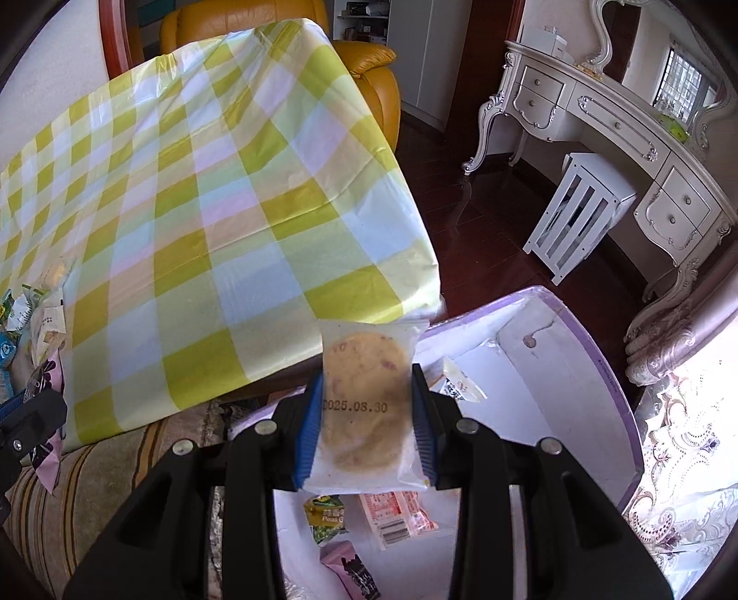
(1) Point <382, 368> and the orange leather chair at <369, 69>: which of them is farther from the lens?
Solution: The orange leather chair at <369, 69>.
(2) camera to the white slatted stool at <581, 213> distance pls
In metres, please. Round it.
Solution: 0.75 meters.
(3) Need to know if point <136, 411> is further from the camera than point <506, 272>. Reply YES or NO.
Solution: NO.
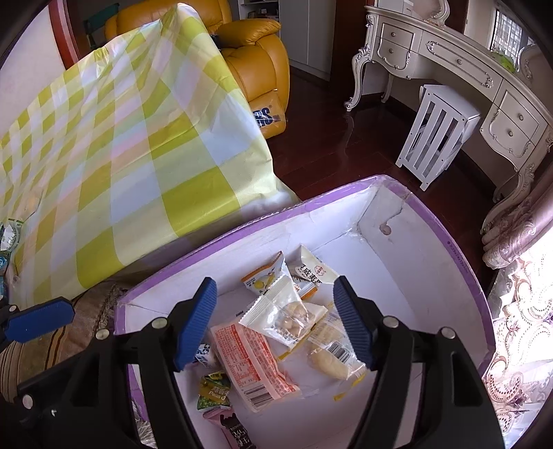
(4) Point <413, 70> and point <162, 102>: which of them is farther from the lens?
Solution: Point <413, 70>.
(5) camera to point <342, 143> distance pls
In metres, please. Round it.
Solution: 1.08 meters.
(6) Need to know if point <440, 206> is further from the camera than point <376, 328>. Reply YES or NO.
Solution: YES.
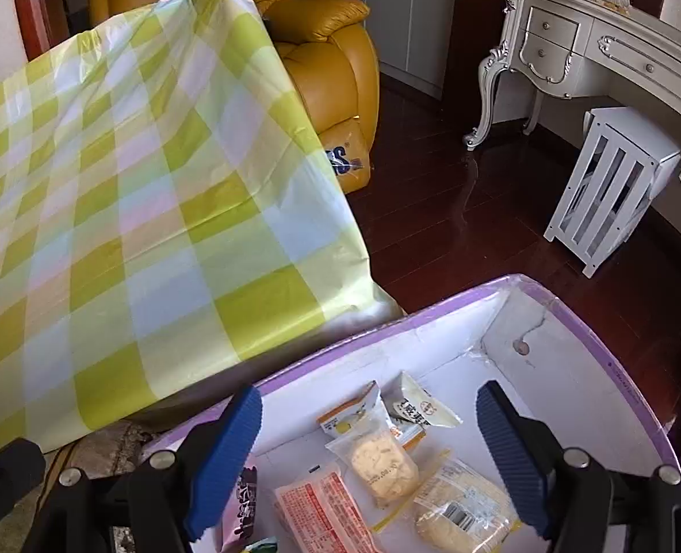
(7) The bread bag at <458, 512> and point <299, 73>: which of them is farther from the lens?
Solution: Point <299, 73>.
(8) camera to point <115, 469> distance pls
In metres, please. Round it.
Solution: 0.17 meters.
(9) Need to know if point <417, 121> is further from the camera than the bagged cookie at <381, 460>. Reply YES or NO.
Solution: YES.
